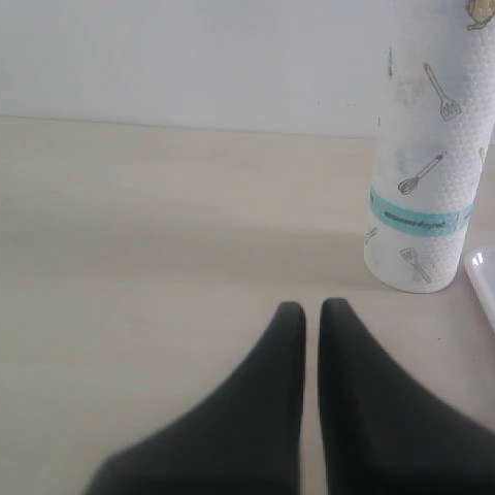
Input: In the wrist cam view, is the roll @ column 451, row 51 up or down from where the gripper points, and by how much, in cm? Reply in plain English.
Output: Jog 6.2 centimetres up.
Input: How far do I need to slide sideways to line up with the roll @ column 451, row 51, in cm? Reply in plain English.
Output: 8.3 centimetres to the right or so.
